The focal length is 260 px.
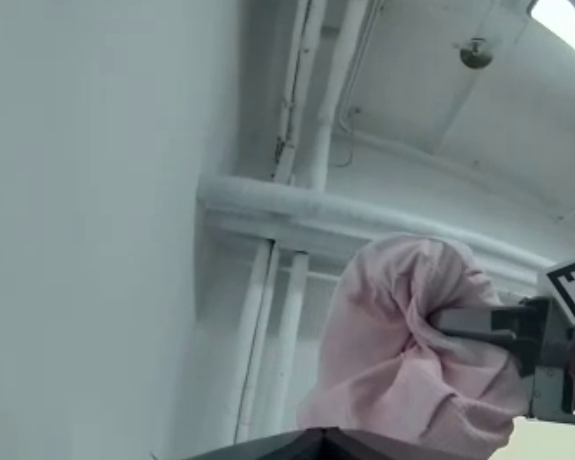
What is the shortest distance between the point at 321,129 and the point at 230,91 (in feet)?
1.75

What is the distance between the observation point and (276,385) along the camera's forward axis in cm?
101.8

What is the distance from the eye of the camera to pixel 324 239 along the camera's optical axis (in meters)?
1.32

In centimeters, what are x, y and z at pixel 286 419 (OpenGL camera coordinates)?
(-2.9, -95.5, -111.7)

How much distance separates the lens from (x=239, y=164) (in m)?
1.81

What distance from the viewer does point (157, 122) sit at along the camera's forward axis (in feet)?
2.58

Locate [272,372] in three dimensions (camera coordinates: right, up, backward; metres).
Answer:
(-0.081, -0.637, -1.077)

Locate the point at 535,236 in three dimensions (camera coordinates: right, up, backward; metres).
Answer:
(2.279, 0.083, -1.860)

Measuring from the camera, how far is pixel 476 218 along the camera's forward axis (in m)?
1.85

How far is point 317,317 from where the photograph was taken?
1.45 m

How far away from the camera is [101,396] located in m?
0.57

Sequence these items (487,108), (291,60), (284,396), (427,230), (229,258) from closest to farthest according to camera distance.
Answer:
(284,396)
(427,230)
(291,60)
(229,258)
(487,108)

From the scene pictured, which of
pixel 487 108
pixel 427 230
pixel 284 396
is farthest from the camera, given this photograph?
pixel 487 108

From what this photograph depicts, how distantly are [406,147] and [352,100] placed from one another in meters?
0.60

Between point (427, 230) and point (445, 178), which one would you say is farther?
point (445, 178)

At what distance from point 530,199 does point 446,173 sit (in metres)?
1.11

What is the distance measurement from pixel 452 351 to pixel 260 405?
1.10 m

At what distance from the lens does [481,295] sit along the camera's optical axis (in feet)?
0.67

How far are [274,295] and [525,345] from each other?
1.33 meters

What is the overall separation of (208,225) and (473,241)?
4.421ft

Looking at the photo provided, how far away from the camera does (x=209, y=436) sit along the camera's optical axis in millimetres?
1039

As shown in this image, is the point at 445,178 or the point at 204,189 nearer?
the point at 204,189
